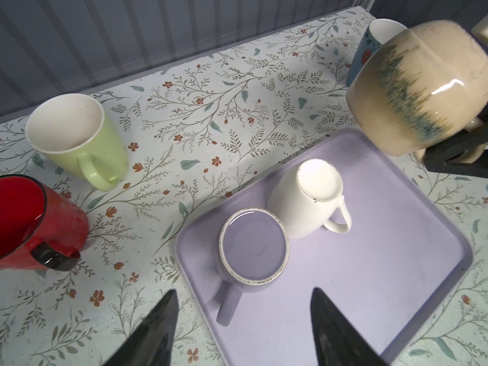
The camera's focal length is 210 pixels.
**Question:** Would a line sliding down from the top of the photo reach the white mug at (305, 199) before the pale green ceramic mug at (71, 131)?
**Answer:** no

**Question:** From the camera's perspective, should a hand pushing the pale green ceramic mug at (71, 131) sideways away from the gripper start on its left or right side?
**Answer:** right

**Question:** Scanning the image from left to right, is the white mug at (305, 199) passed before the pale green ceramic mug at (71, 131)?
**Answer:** no

